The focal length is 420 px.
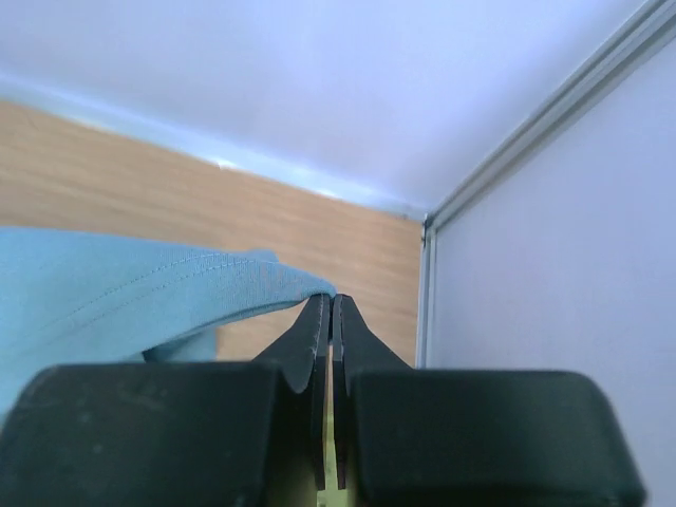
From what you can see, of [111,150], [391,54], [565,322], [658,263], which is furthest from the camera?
[111,150]

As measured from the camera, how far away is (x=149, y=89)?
54.9 cm

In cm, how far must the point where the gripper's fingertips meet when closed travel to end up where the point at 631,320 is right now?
31.8

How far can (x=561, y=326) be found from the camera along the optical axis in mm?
412

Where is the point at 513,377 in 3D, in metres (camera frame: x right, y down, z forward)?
(0.015, 0.010, 0.034)

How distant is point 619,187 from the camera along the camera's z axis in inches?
15.23

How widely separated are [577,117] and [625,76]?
6.0cm

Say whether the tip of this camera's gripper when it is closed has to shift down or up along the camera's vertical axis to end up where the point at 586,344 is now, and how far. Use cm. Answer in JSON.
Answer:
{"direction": "down", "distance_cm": 6.7}

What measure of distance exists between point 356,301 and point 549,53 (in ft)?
1.25

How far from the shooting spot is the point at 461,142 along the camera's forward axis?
570mm

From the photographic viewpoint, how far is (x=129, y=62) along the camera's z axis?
1.689ft

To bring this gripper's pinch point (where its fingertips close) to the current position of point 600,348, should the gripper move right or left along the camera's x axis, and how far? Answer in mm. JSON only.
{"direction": "right", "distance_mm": 235}

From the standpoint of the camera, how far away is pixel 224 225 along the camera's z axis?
1.894 ft

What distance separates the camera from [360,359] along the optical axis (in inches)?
3.35

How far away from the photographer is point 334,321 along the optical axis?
0.374 feet

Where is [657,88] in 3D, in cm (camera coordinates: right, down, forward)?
(29.0, -15.1, 37.4)

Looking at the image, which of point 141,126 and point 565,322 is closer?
point 565,322

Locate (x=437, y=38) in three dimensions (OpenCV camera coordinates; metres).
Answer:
(0.105, -0.229, 0.439)

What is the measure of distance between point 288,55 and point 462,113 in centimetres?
22.6

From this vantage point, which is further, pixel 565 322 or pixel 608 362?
pixel 565 322

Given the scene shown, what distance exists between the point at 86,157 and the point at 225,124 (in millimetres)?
191

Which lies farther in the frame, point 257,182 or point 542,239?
point 257,182

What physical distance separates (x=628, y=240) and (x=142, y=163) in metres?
0.59

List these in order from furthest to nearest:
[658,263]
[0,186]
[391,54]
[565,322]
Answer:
[0,186] → [391,54] → [565,322] → [658,263]

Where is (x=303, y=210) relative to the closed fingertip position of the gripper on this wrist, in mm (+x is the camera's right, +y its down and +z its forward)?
(-52, -82, 478)

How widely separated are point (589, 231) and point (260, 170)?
1.467 feet

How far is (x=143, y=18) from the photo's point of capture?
45.9 cm
